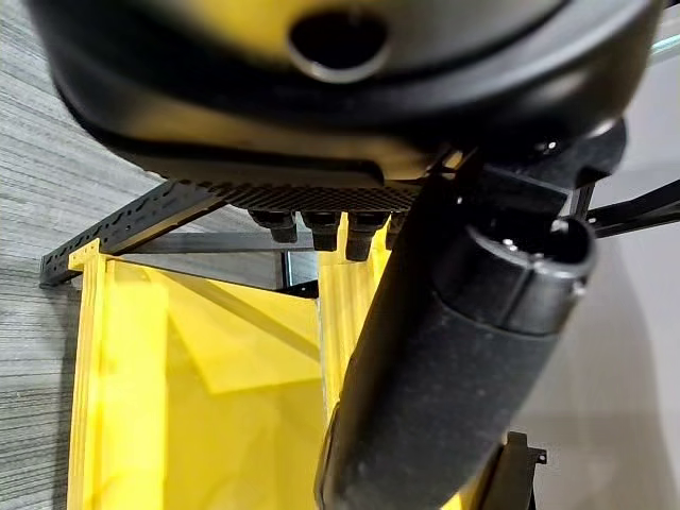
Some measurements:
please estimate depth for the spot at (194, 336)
Estimated at 49.2 cm.

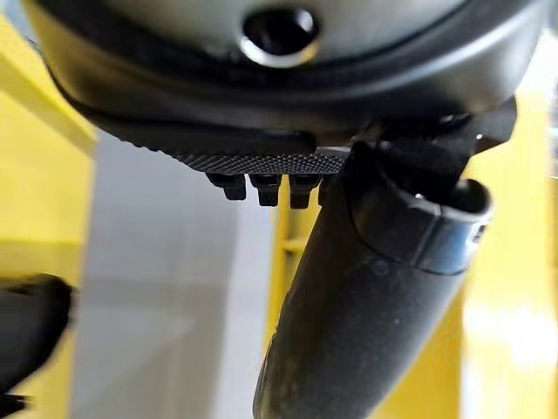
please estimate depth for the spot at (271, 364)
Estimated at 8.0 cm.

